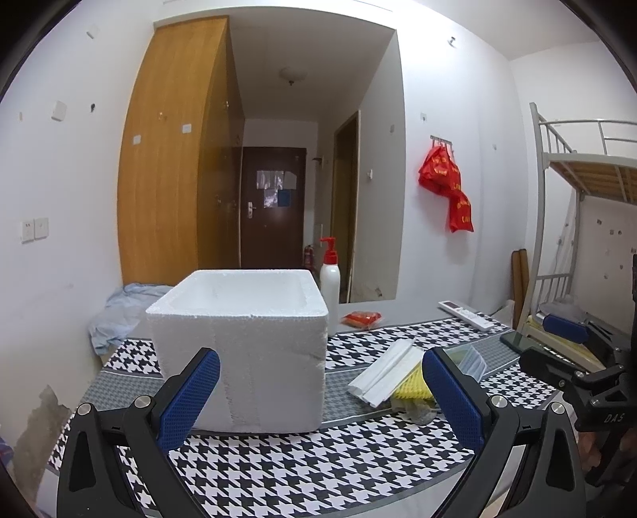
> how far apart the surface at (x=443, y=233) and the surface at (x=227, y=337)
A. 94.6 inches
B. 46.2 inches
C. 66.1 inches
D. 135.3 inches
C. 66.1 inches
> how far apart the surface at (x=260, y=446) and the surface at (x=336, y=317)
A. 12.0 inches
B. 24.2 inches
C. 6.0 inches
A. 12.0 inches
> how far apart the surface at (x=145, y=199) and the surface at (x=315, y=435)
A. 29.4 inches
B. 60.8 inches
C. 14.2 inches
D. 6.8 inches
B. 60.8 inches
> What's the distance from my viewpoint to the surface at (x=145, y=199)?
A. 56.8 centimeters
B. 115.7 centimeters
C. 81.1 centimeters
B. 115.7 centimeters
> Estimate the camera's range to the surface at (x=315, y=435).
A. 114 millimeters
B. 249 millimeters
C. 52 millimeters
B. 249 millimeters
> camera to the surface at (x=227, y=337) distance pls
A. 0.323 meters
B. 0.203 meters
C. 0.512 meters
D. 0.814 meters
B. 0.203 meters
